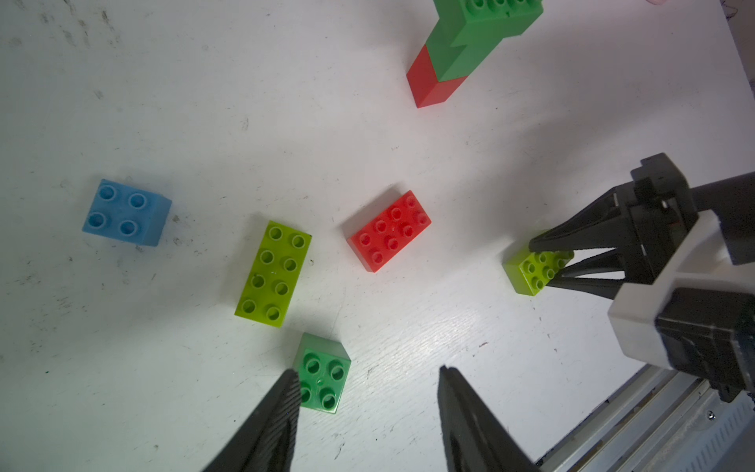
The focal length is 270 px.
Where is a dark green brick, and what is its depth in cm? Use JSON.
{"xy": [323, 375], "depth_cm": 16.6}
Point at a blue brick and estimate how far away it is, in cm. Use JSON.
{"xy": [127, 212], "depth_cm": 16.1}
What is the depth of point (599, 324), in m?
0.286
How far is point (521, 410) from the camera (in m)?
0.249
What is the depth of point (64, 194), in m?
0.169
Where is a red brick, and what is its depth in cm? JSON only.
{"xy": [389, 231], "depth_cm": 20.8}
